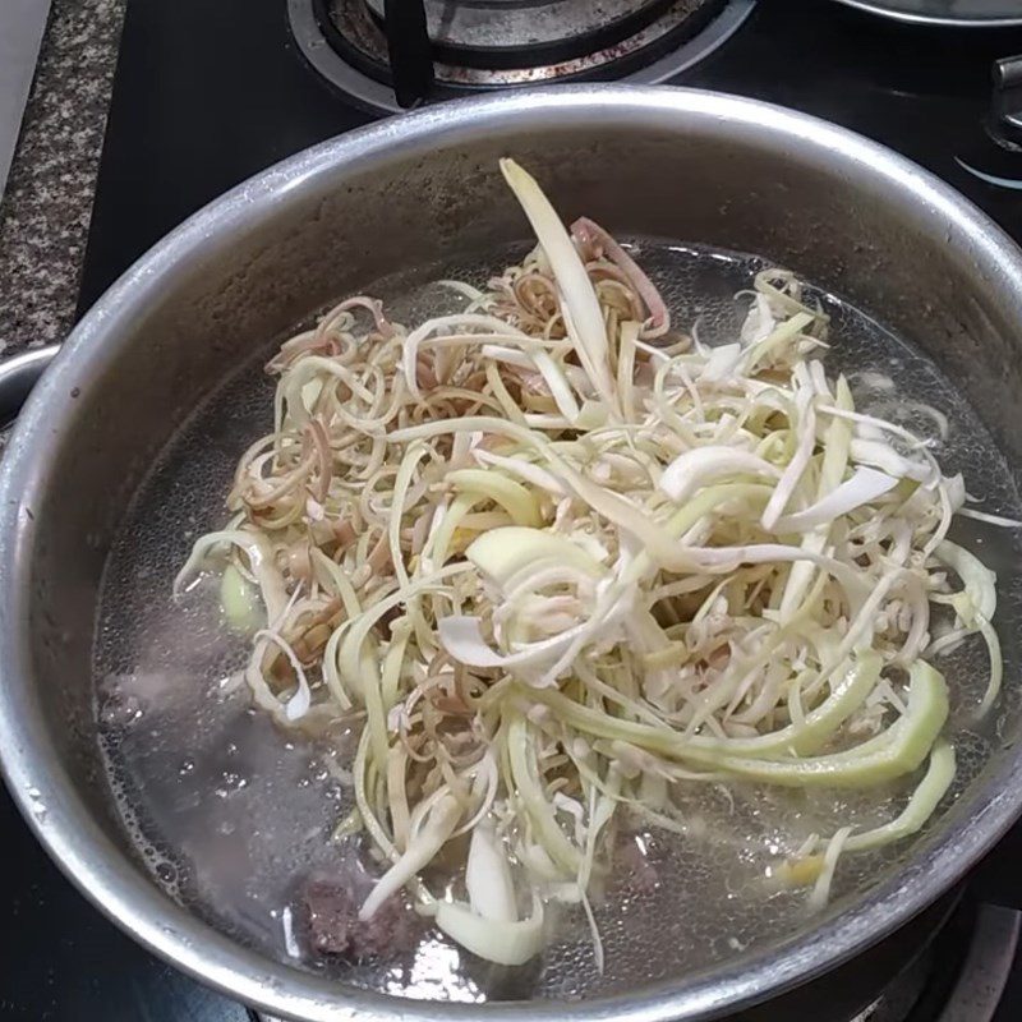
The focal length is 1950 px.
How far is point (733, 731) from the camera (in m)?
0.45
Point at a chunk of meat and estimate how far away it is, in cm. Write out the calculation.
Location: (348, 924)
Edges: (304, 907), (418, 938)
Size in pixels = √((418 − 304)² + (938 − 907)²) = 118 px
Real size ≈ 2.7 cm
Distance = focal length × real size ÷ size in pixels = 1950 × 2.7 ÷ 118 = 44.6 cm
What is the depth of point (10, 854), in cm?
52.5
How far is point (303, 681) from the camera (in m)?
0.47
